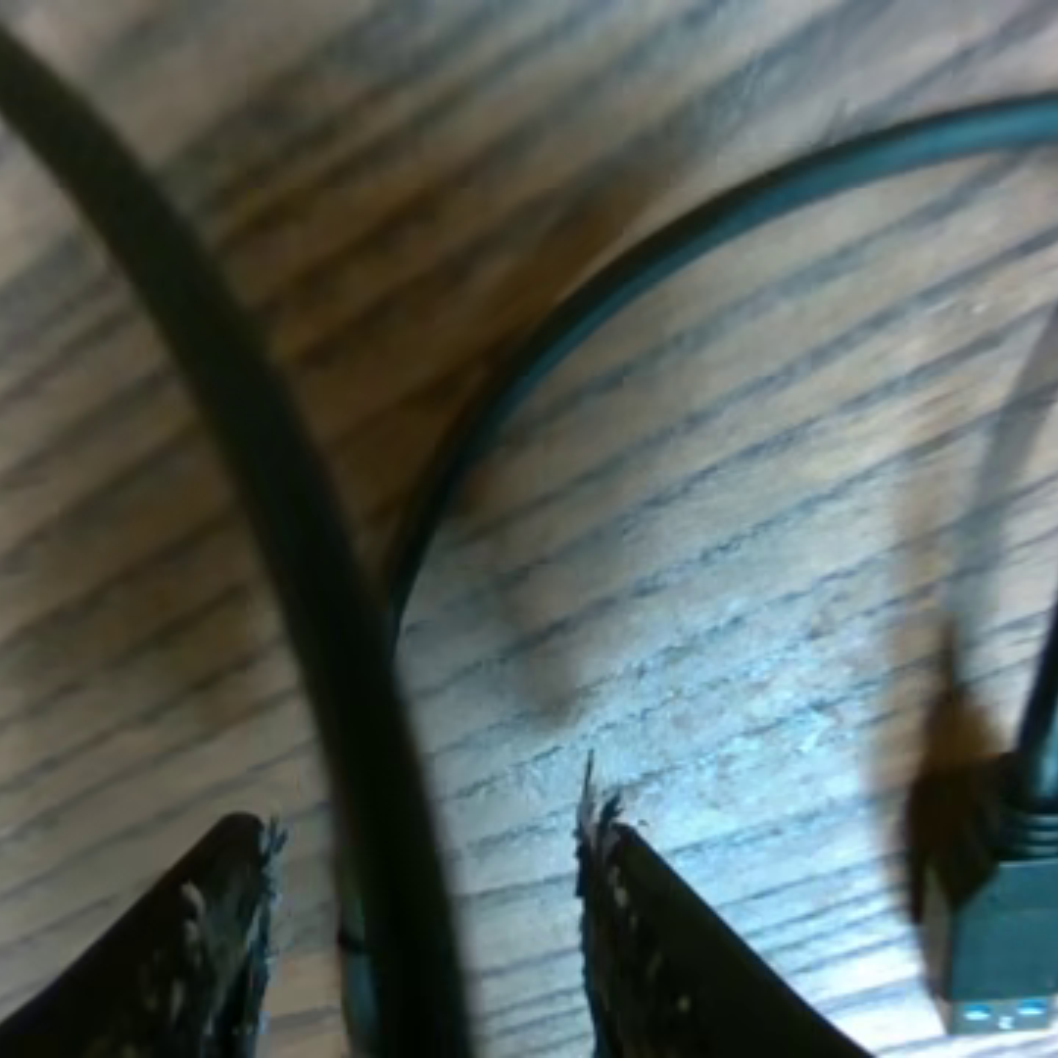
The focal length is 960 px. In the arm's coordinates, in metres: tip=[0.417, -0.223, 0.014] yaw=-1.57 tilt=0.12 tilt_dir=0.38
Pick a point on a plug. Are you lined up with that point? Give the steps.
Plug: at (1012, 877)
Spot straight below the gripper: (436, 769)
Offset right in the picture: about 0.060 m
Offset up in the picture: about -0.003 m
Picture right, in the arm's axes = (cos(yaw), sin(yaw)) = (cos(-1.57), sin(-1.57)) = (0.001, -1.000)
Picture up, in the arm's axes = (-sin(yaw), cos(yaw)) = (1.000, 0.001)
Move = offset right * picture right + offset up * picture up = 0.060 * (0.001, -1.000) + (-0.003) * (1.000, 0.001) = (-0.003, -0.060) m
New position = tip + move = (0.417, -0.223) + (-0.003, -0.060) = (0.414, -0.283) m
Length of the move = sqrt((-0.003)^2 + (-0.060)^2) = 0.060 m
Lined up (within 0.02 m)? 0.060 >= 0.02, so no
